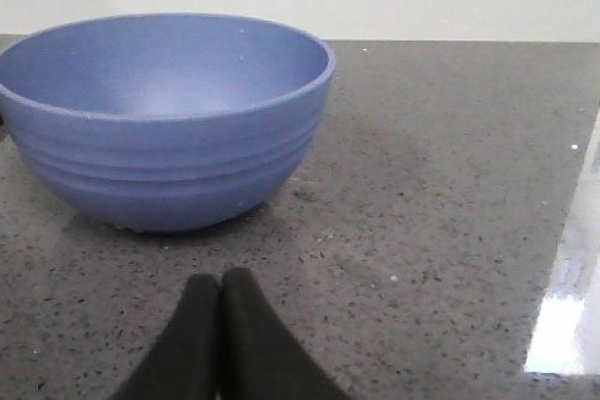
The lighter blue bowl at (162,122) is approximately 125 mm in width.
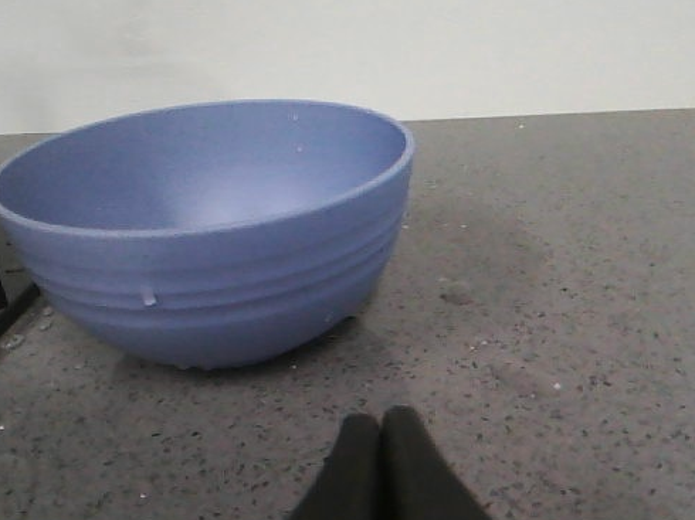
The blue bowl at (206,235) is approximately 120 mm in width.
